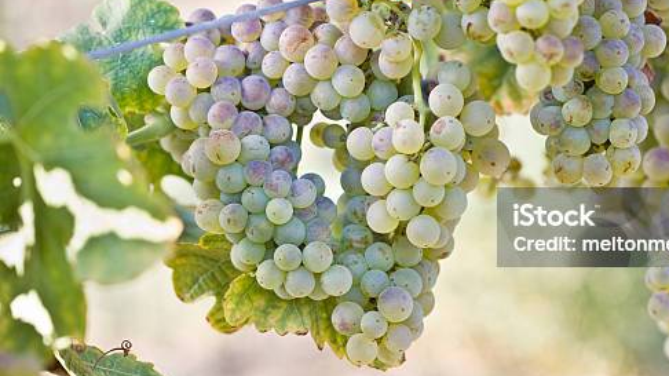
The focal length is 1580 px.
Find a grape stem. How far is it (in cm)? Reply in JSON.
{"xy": [419, 83], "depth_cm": 61.2}
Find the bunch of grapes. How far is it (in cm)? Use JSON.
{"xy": [362, 137], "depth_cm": 61.3}
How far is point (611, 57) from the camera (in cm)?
60.0
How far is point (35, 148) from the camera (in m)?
0.524
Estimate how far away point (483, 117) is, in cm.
60.9
